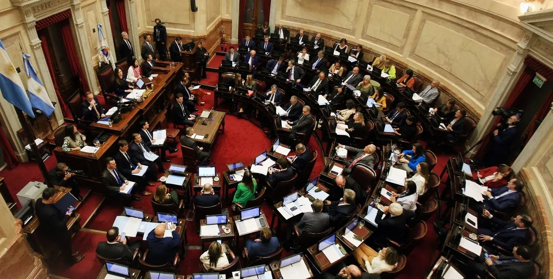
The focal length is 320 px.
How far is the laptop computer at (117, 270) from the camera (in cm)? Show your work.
Edges: (105, 266), (129, 272)
Actual span ≈ 36.4 cm
Span in the image = √((129 - 105)² + (272 - 266)²) = 25 px
Depth = focal length × actual span / span in the image = 320 × 36.4 / 25 = 465.9 cm
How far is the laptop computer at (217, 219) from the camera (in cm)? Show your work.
Edges: (205, 220), (227, 218)
Actual span ≈ 39.0 cm
Span in the image = √((227 - 205)² + (220 - 218)²) = 22 px
Depth = focal length × actual span / span in the image = 320 × 39.0 / 22 = 567.3 cm
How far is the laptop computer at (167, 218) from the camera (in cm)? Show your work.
Edges: (157, 217), (177, 219)
Actual span ≈ 36.8 cm
Span in the image = √((177 - 157)² + (219 - 217)²) = 20 px
Depth = focal length × actual span / span in the image = 320 × 36.8 / 20 = 588.8 cm
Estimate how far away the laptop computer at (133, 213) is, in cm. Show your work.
Edges: (124, 210), (144, 214)
Actual span ≈ 36.6 cm
Span in the image = √((144 - 124)² + (214 - 210)²) = 20 px
Depth = focal length × actual span / span in the image = 320 × 36.6 / 20 = 585.6 cm
